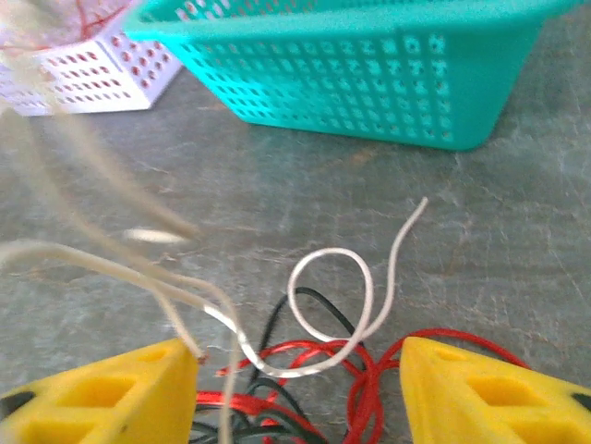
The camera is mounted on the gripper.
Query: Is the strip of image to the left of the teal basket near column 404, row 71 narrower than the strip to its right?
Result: no
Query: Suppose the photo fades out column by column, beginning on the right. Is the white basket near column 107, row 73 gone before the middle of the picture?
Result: no
